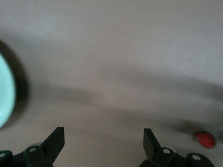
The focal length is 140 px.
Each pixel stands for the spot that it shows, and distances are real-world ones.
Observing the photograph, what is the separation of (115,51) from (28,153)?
193 millimetres

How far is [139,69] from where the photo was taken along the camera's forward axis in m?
0.25

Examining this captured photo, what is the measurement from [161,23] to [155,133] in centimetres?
21.8

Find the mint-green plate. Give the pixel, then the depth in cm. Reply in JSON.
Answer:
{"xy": [5, 97], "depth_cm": 23.9}

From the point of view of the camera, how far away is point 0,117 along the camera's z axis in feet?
0.79

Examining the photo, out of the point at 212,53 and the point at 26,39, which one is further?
the point at 212,53

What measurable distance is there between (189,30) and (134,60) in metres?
0.11

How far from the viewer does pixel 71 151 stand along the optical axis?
284mm

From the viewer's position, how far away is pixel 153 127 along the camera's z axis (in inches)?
11.11

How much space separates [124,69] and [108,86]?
4.4 centimetres

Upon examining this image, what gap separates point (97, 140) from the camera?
281 millimetres

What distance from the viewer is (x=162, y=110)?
0.899 feet

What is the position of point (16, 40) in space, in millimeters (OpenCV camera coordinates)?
(-164, -75, 228)

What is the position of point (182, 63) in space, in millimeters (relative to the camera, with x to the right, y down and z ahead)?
(131, -41, 253)

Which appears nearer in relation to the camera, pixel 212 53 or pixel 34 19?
pixel 34 19

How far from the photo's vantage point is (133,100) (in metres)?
0.27

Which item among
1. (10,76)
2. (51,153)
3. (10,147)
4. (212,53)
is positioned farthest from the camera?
(10,147)

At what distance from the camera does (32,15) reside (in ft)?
0.72
